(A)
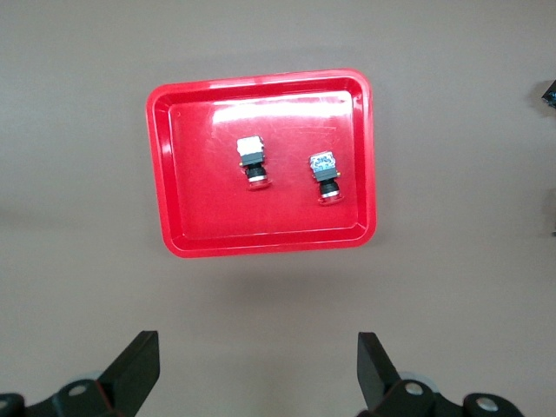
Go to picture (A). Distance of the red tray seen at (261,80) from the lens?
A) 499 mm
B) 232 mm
A) 499 mm
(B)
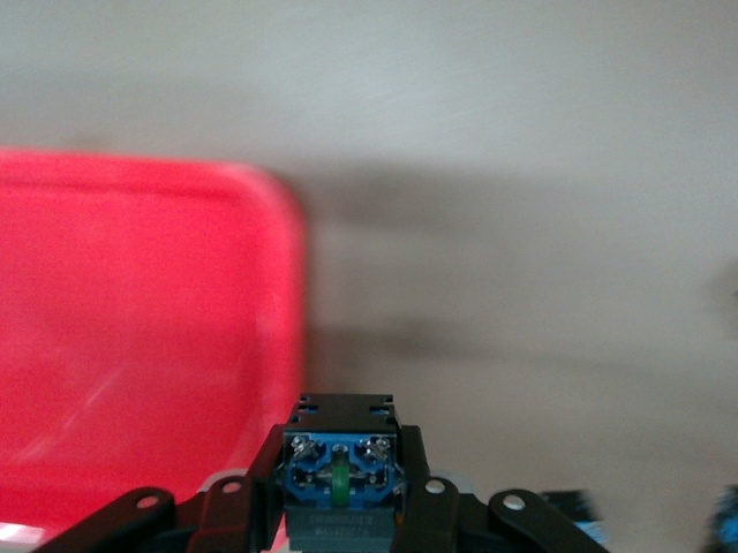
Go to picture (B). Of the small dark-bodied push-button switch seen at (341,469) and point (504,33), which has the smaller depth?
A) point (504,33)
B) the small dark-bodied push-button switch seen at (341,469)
B) the small dark-bodied push-button switch seen at (341,469)
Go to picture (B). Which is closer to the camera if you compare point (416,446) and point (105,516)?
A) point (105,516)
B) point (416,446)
A) point (105,516)
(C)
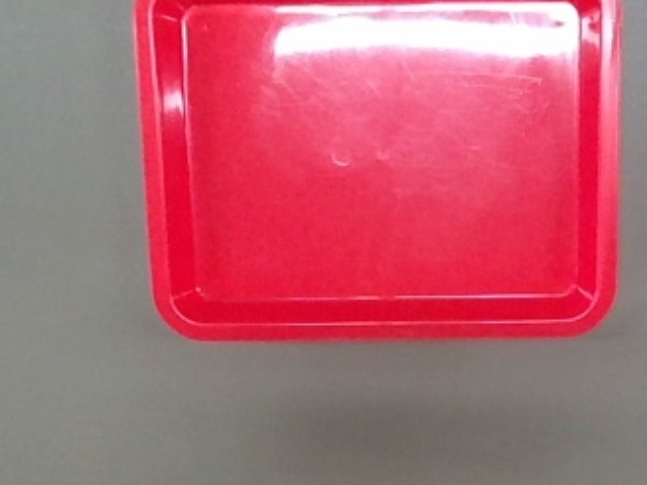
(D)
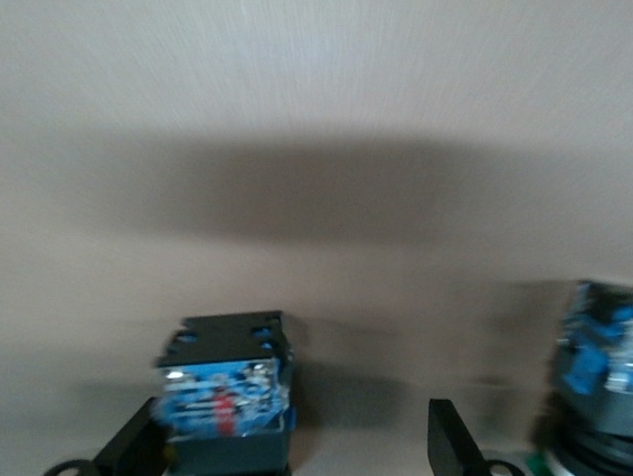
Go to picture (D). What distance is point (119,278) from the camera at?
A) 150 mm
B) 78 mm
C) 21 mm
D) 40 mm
A) 150 mm
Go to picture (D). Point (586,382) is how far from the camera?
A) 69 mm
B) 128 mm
B) 128 mm
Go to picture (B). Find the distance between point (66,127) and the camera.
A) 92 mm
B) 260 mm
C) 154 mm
B) 260 mm
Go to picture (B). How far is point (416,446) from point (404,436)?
7 mm
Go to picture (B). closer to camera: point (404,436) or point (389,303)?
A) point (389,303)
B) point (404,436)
B) point (404,436)
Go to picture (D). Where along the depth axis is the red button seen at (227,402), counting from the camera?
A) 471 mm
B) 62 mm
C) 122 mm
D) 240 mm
C) 122 mm
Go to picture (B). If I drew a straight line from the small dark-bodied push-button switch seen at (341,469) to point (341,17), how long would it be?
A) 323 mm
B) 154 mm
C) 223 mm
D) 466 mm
C) 223 mm
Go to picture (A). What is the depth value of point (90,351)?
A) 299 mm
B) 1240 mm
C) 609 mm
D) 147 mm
C) 609 mm
